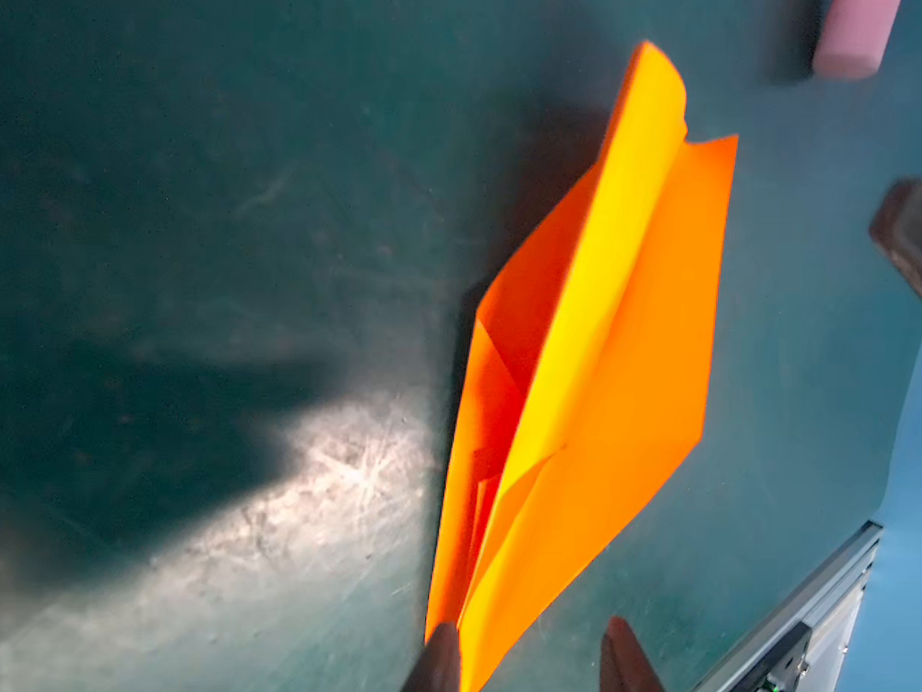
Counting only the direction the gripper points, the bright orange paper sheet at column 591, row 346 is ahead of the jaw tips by 6.9 cm.
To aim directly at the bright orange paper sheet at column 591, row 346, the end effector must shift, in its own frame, up.
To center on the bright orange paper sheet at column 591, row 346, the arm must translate right.
